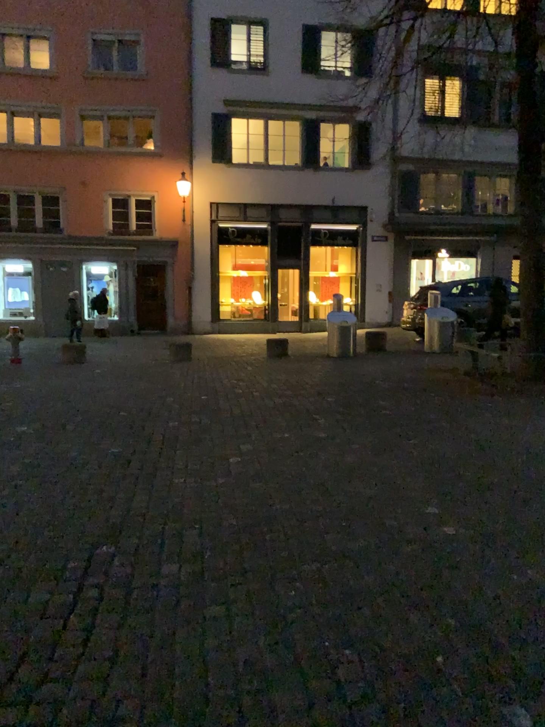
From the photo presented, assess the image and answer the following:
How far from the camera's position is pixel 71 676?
6.50ft

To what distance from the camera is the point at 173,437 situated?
497cm

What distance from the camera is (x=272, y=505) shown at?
3488 millimetres

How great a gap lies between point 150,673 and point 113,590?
23.9 inches

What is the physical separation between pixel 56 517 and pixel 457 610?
215 centimetres

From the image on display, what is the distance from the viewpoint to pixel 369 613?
2334 mm

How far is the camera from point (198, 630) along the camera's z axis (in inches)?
88.0

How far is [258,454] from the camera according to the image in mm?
4527

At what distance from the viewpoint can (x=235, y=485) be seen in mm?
3848

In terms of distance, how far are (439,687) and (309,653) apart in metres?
0.44

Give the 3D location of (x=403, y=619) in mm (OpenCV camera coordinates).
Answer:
(503, 1006, 2295)

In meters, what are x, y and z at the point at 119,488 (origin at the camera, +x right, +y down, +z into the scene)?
(-0.96, 0.84, 3.79)

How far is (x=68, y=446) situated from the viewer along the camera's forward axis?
186 inches

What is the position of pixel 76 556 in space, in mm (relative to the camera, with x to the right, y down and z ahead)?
(-924, 954, 2854)

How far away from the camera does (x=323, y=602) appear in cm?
242

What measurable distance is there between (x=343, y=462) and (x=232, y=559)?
5.47 ft

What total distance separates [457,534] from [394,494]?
623 mm
